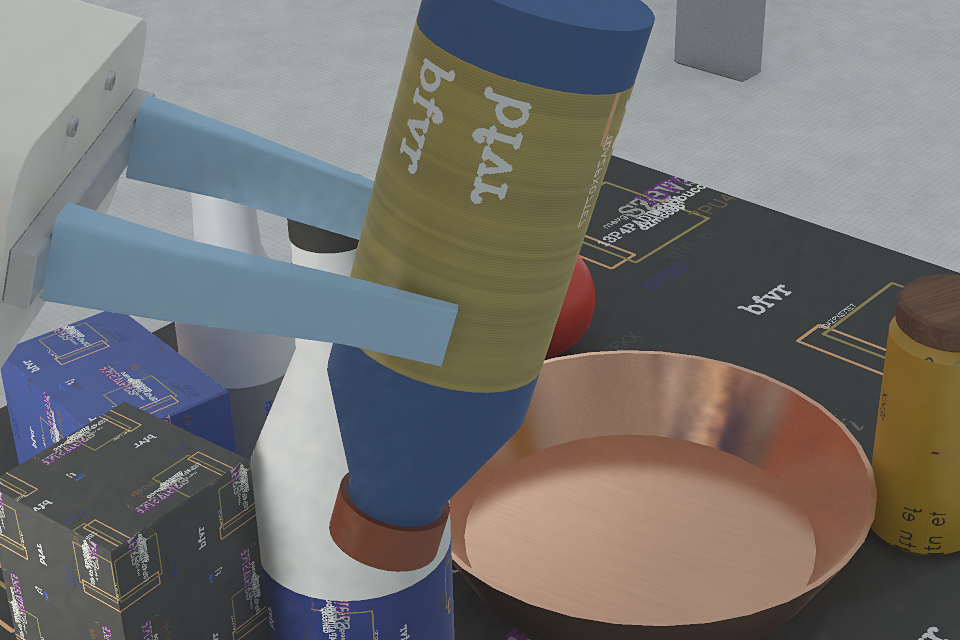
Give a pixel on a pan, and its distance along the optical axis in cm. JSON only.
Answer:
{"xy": [661, 502], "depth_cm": 89.6}

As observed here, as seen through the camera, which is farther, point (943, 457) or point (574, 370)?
point (574, 370)

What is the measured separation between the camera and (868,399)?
987mm

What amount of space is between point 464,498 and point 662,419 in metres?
0.134

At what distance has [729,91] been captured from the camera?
2937mm

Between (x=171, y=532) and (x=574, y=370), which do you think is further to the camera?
(x=574, y=370)

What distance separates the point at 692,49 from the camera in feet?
9.892

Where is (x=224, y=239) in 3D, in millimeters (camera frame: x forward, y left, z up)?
(773, 121, 38)

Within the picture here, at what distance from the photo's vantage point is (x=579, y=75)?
0.356m

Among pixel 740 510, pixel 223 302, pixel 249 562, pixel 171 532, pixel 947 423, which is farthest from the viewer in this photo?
pixel 740 510

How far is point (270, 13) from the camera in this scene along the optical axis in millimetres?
3328

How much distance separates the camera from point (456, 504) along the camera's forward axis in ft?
2.894

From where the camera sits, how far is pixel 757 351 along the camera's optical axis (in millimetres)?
1036

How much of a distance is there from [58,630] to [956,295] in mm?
461

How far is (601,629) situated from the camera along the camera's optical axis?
2.496ft

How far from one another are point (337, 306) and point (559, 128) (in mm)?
65

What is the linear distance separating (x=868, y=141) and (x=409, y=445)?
2.460m

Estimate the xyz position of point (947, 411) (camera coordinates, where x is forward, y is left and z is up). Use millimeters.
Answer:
(805, -230, -45)
